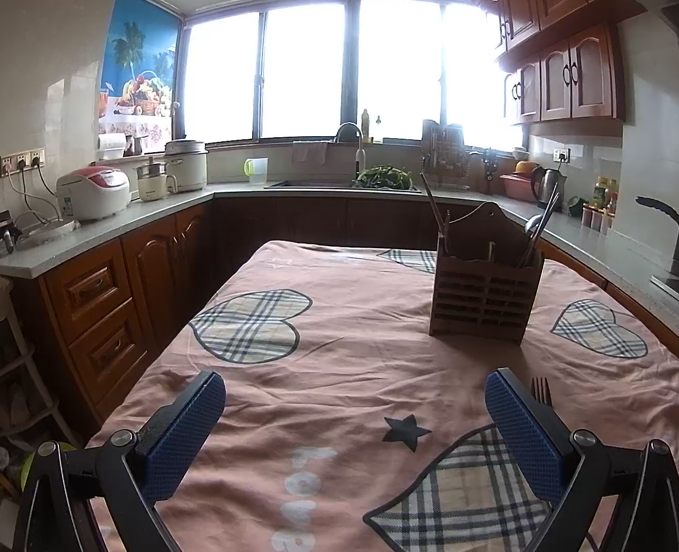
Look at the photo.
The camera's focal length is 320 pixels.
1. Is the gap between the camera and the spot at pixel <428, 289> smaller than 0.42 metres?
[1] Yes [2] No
2
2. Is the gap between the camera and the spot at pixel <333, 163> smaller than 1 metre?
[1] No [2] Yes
1
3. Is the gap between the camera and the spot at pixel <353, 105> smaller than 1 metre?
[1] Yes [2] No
2
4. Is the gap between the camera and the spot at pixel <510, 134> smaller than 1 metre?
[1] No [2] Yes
1
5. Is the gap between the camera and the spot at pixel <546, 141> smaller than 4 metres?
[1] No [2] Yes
2
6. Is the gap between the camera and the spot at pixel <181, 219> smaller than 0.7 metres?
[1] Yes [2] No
2
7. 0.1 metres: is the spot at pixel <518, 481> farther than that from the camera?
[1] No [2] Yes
2
